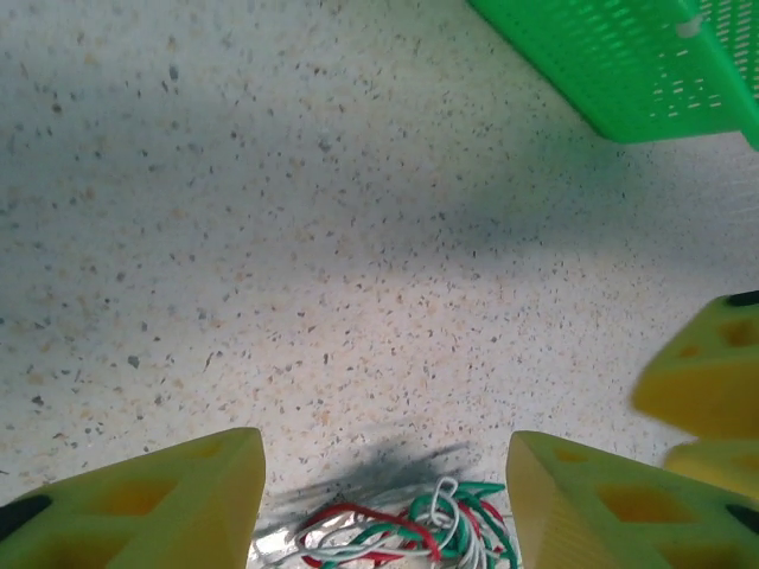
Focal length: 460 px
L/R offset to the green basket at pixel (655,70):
right: 141 millimetres
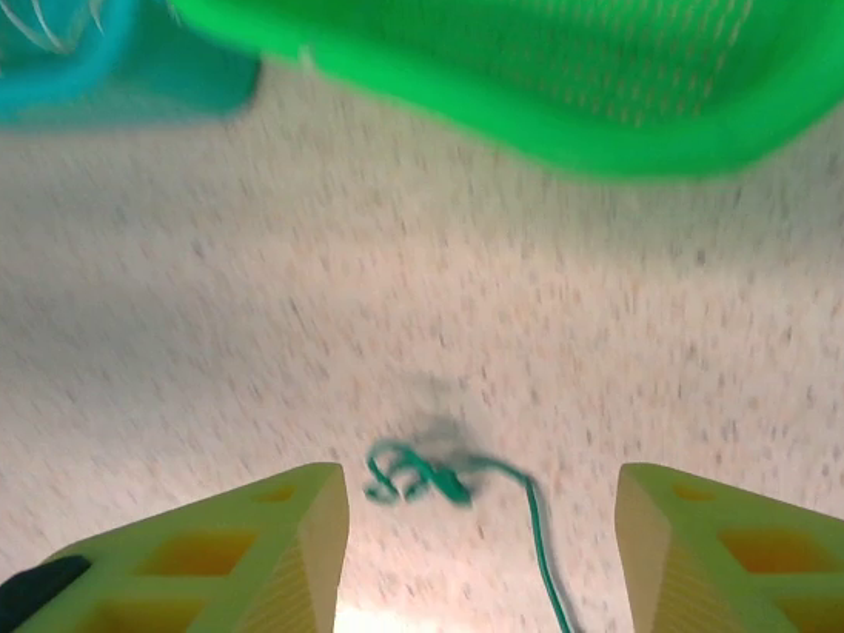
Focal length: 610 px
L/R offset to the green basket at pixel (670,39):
right: 81 millimetres
